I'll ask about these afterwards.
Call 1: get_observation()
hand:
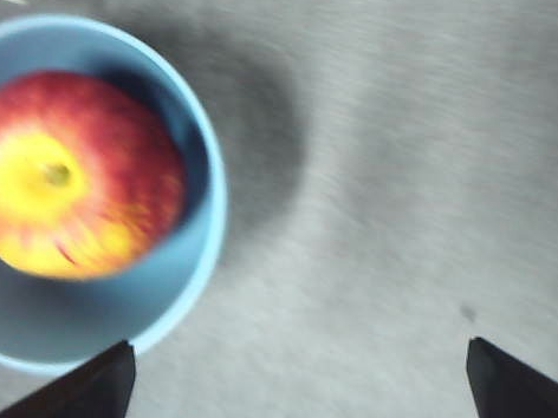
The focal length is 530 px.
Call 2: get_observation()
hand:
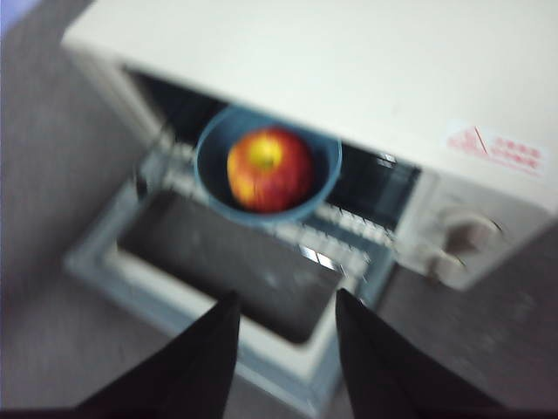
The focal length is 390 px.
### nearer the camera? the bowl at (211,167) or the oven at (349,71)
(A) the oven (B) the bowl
(A) the oven

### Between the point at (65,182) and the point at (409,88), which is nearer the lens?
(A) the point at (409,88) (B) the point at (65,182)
(A) the point at (409,88)

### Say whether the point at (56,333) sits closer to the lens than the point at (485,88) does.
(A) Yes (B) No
(B) No

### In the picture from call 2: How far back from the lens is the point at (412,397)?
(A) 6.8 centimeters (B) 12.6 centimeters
(A) 6.8 centimeters

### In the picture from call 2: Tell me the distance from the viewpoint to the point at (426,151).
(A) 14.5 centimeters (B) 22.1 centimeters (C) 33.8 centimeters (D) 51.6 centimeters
(B) 22.1 centimeters

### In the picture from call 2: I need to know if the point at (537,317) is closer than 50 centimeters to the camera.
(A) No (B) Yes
(B) Yes

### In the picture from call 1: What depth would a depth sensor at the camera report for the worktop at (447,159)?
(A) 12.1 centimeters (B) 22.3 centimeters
(B) 22.3 centimeters

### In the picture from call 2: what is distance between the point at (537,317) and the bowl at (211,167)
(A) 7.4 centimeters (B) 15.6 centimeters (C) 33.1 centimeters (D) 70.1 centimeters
(C) 33.1 centimeters

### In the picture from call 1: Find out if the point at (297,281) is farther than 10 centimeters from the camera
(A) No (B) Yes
(B) Yes

